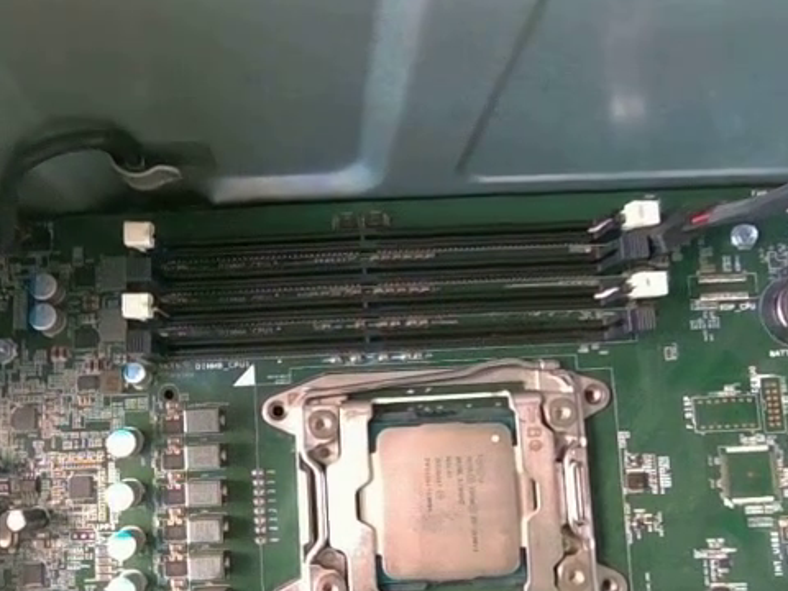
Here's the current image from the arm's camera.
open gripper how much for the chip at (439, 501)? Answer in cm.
4.4 centimetres
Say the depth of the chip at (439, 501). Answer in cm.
18.1 centimetres
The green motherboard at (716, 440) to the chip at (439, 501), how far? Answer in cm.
8.6 centimetres
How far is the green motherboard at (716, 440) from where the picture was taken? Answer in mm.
190 millimetres
